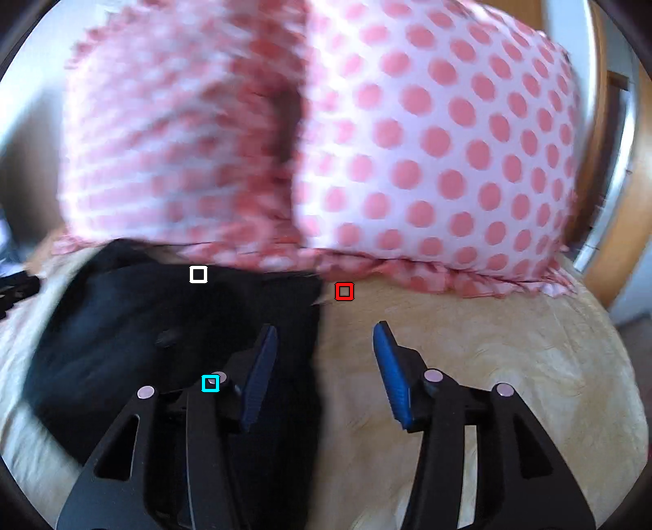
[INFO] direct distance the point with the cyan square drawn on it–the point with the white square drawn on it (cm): 16.6
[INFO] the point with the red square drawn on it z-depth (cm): 25.0
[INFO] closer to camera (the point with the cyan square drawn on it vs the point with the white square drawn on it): point with the cyan square drawn on it
